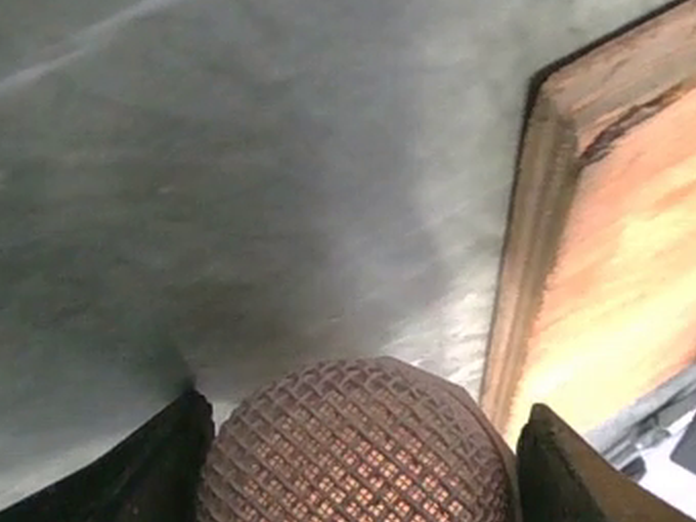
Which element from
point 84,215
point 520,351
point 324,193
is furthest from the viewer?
point 520,351

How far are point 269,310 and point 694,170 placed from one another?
0.08 metres

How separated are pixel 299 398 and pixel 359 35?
0.157 feet

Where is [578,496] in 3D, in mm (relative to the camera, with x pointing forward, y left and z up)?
(96, -26, -26)

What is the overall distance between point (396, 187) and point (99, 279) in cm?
4.3

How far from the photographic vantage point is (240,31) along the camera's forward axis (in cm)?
8.6

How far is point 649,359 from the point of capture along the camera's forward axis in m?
0.28

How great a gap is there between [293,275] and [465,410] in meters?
0.03

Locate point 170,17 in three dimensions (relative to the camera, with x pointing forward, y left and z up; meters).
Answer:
(0.081, 0.016, 0.022)

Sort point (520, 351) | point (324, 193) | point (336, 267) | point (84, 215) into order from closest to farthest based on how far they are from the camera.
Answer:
point (84, 215)
point (324, 193)
point (336, 267)
point (520, 351)

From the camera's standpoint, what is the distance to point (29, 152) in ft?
0.28

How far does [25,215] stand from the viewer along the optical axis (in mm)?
92

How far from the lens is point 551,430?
117mm

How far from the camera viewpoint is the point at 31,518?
9.0cm

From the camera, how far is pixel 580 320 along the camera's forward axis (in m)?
0.19

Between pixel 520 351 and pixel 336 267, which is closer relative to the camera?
pixel 336 267

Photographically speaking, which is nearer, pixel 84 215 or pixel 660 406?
pixel 84 215

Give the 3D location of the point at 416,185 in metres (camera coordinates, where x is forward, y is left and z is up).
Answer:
(0.130, -0.010, 0.011)

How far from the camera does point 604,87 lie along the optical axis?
0.393 feet

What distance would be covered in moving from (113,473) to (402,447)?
0.04 m

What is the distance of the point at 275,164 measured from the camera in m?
0.11

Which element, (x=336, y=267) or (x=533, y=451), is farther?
(x=336, y=267)
